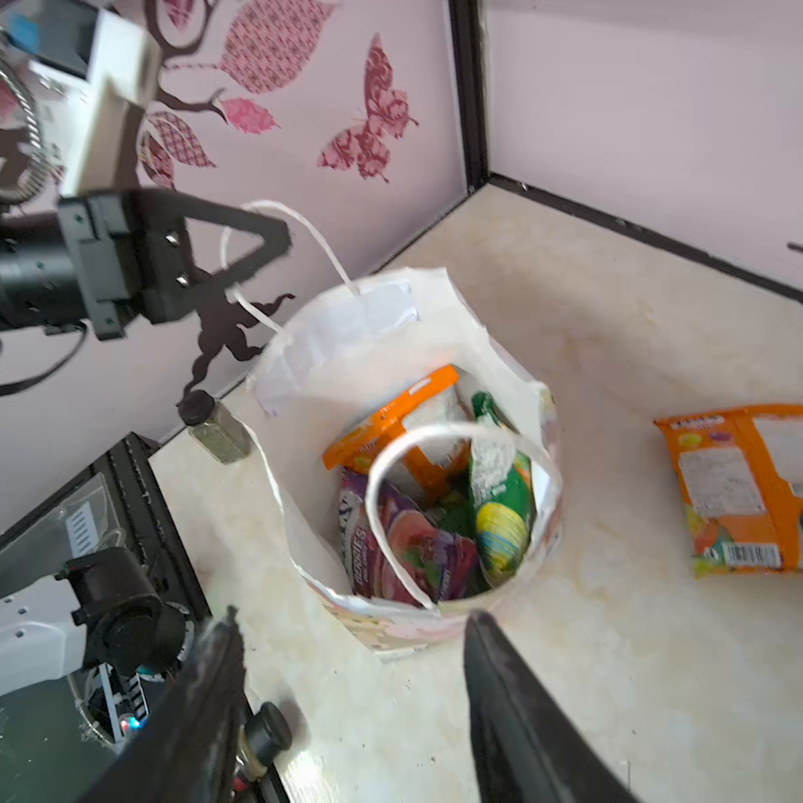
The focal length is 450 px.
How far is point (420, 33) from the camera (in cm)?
64.5
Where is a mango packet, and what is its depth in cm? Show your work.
Pixel: (775, 487)
Edge pixels: (769, 404), (794, 572)
Size in the image = sqrt((794 - 769)**2 + (572 - 404)**2) = 170 px
Actual size ~ 14.6 cm
Depth = focal length * actual size / size in the image = 450 * 14.6 / 170 = 38.6 cm
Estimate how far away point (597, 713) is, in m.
0.357
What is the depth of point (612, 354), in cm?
53.1
